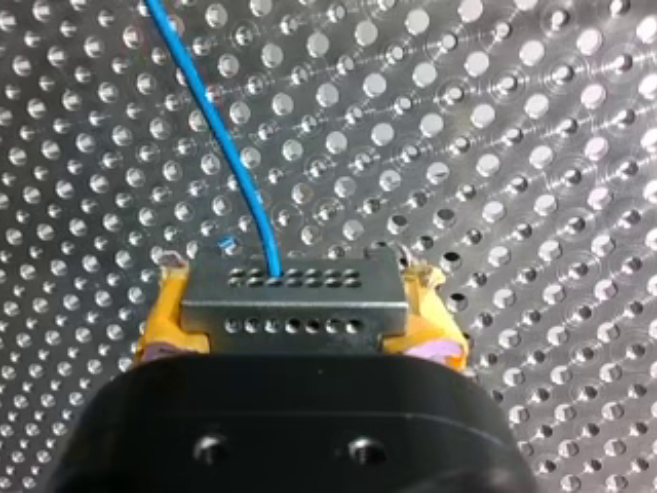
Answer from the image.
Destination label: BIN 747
[request] Am I right that the spot at pixel (76, 348) is closer to the camera than the spot at pixel (241, 288), or not? Yes or no?
[reply] No
[request] Estimate the camera's range to the grey connector at pixel (294, 298).
[reply] 0.116 metres
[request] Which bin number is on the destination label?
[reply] Bin 747
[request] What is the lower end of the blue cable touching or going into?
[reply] It ends at the grey metal block with rows of holes.
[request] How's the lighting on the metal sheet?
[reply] It's uneven, with bright reflections on parts of the shiny metal.
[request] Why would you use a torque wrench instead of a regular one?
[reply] It lets you tighten a fastener to a set torque so you don't over- or under-tighten it.
[request] Along the viewing direction, how far away is the spot at pixel (200, 72)?
[reply] 0.270 metres
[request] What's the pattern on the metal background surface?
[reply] A regular grid of round holes
